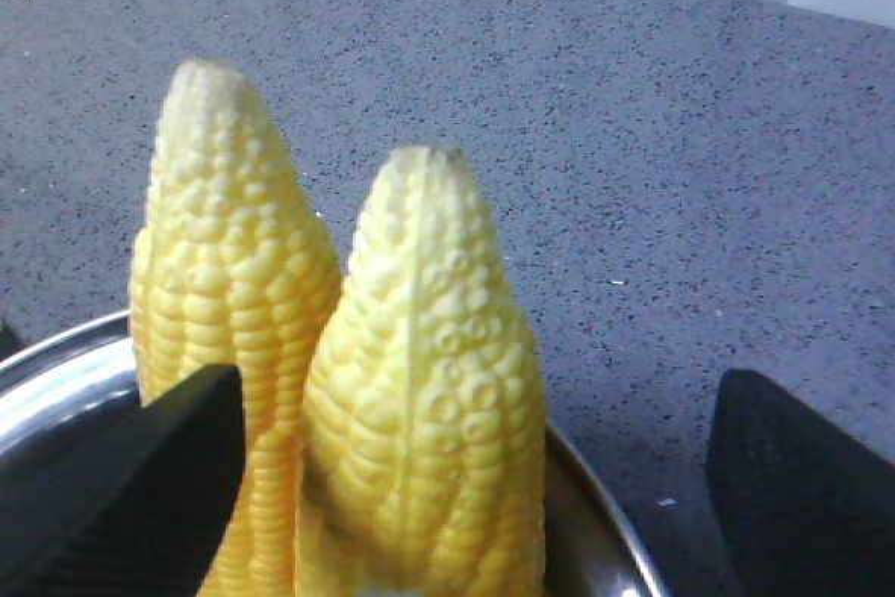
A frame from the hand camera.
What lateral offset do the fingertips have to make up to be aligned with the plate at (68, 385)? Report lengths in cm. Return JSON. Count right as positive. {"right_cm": -11.4}
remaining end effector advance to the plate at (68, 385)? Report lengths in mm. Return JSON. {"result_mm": 79}
